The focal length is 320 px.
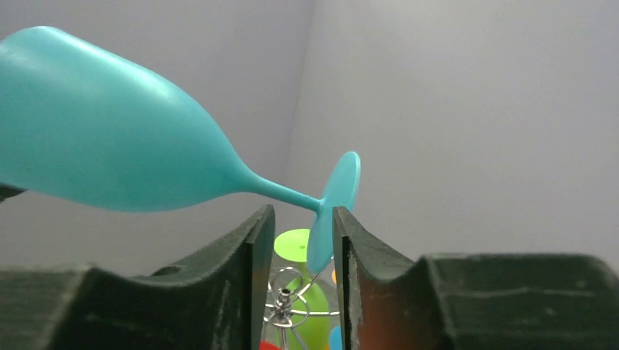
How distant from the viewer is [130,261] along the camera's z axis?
68.9cm

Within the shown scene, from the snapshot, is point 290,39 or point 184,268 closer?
point 184,268

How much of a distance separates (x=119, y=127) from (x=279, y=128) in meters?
0.759

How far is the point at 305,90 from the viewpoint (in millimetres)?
877

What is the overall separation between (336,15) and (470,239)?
0.602 meters

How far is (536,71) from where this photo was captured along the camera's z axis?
532 mm

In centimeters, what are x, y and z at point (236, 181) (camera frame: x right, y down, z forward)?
(-4.1, 0.4, 16.6)

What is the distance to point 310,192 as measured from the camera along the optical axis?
91.8cm

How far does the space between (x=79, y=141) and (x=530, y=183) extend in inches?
25.45

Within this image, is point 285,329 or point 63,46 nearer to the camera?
point 63,46

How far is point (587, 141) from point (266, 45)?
660 mm

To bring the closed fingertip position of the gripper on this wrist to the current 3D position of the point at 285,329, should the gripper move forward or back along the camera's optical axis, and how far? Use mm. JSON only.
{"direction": "forward", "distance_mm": 180}

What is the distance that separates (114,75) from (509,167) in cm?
62.8

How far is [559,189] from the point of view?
1.753 ft

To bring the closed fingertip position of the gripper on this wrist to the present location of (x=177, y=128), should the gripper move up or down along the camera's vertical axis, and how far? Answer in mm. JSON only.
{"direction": "up", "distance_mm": 39}

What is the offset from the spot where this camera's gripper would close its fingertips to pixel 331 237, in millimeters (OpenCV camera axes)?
(14, 12, 4)

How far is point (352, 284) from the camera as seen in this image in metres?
0.087

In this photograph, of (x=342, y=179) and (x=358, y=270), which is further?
(x=342, y=179)

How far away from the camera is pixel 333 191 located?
174 mm

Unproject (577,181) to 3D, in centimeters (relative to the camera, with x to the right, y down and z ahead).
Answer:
(43.4, 1.4, 51.7)

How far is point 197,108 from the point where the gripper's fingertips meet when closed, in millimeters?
76

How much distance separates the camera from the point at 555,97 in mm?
521

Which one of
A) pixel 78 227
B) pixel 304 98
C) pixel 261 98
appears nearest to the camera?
pixel 78 227

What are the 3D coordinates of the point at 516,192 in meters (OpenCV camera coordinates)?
(0.370, 0.034, 0.578)

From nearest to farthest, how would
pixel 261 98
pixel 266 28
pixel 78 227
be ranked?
1. pixel 78 227
2. pixel 266 28
3. pixel 261 98

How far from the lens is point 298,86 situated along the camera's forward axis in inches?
34.91

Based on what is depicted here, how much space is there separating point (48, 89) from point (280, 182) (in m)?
0.848
